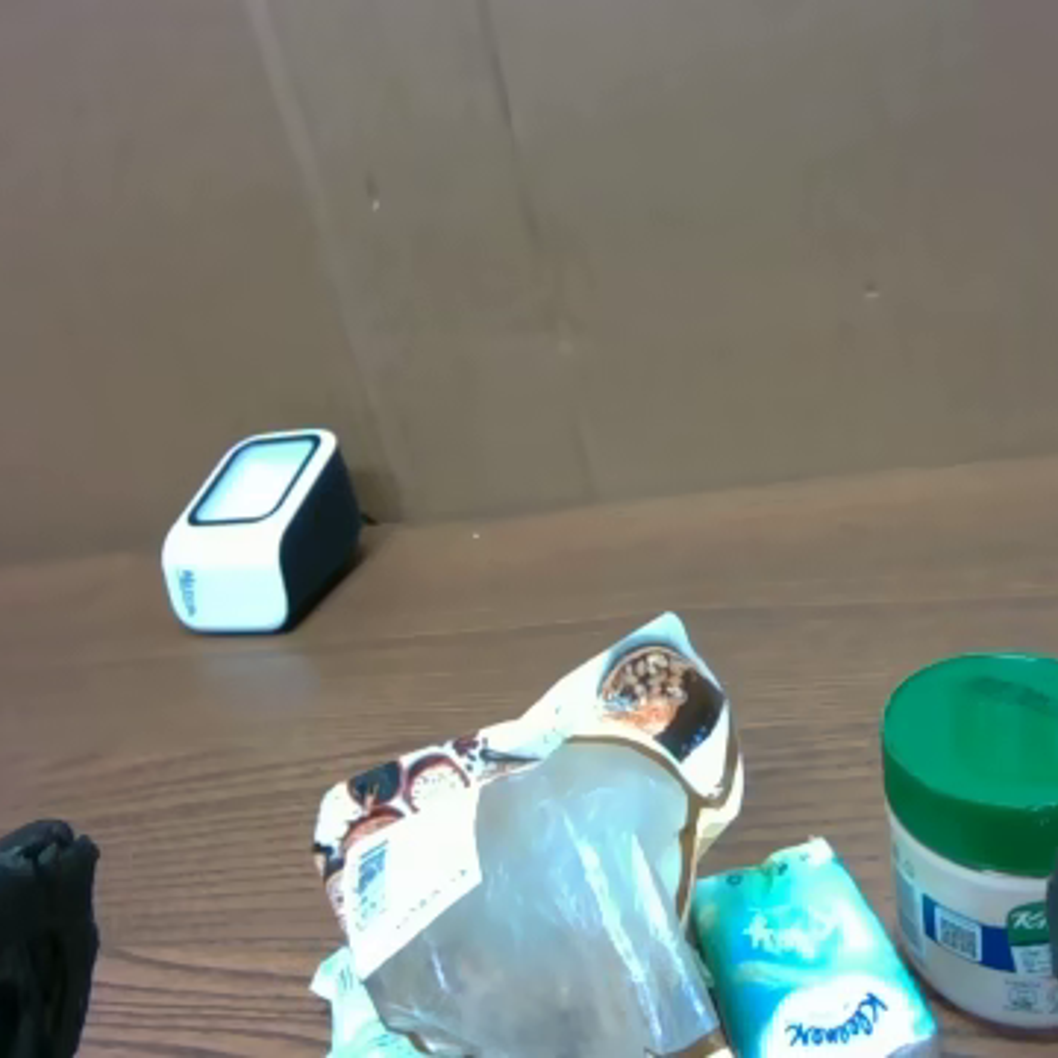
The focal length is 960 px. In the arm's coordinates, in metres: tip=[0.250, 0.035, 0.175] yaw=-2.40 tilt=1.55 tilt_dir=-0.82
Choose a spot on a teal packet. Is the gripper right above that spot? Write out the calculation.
Teal packet: at (815, 988)
Where the gripper would land: below the picture
Gap right in the picture ≈ 0.028 m
Gap up in the picture ≈ 0.106 m
Picture right, in the arm's axes = (cos(yaw), sin(yaw)) = (cos(-2.40), sin(-2.40)) = (-0.737, -0.675)
Picture up, in the arm's axes = (-sin(yaw), cos(yaw)) = (0.675, -0.737)
Move = gap right * picture right + gap up * picture up = 0.028 * (-0.737, -0.675) + 0.106 * (0.675, -0.737) = (0.051, -0.097) m
Goal = tip + move = (0.250, 0.035) + (0.051, -0.097) = (0.301, -0.062) m
Distance to move = sqrt(0.051^2 + (-0.097)^2) = 0.110 m
Lined up (within 0.02 m)? 0.110 >= 0.02, so no
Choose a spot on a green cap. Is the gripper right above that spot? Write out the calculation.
Green cap: at (1009, 730)
Where the gripper would land: below the picture
Gap right in the picture ≈ 0.090 m
Gap up in the picture ≈ 0.133 m
Picture right, in the arm's axes = (cos(yaw), sin(yaw)) = (cos(-2.40), sin(-2.40)) = (-0.737, -0.675)
Picture up, in the arm's axes = (-sin(yaw), cos(yaw)) = (0.675, -0.737)
Move = gap right * picture right + gap up * picture up = 0.090 * (-0.737, -0.675) + 0.133 * (0.675, -0.737) = (0.023, -0.159) m
Goal = tip + move = (0.250, 0.035) + (0.023, -0.159) = (0.273, -0.124) m
Distance to move = sqrt(0.023^2 + (-0.159)^2) = 0.161 m
Lined up (within 0.02 m)? 0.161 >= 0.02, so no
